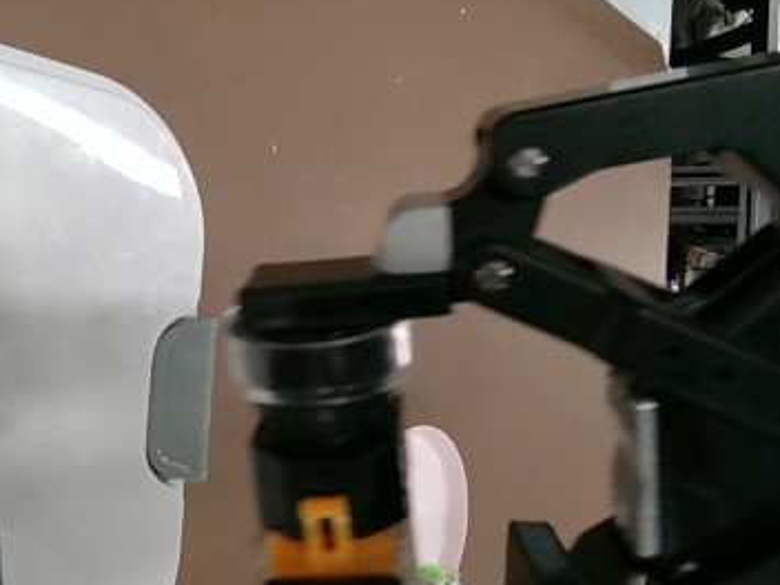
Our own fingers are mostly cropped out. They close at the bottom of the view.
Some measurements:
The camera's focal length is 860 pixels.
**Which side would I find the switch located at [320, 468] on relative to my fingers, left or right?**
From what I can see, right.

